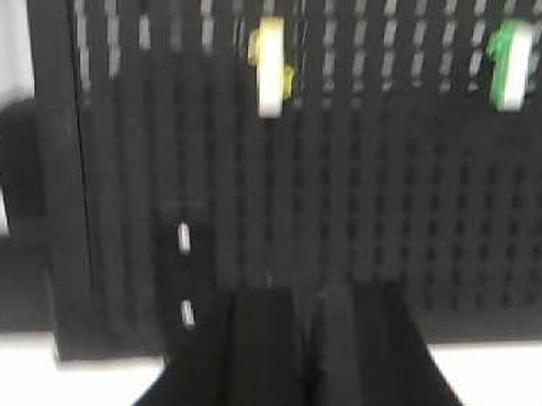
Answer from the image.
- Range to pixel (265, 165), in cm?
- 38.7cm
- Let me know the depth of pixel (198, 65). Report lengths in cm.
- 36.7cm
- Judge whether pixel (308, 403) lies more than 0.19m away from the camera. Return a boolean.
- false
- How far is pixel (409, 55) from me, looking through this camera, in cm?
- 36.8cm
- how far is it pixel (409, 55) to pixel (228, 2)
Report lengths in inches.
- 3.9in
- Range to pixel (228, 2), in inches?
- 14.0in
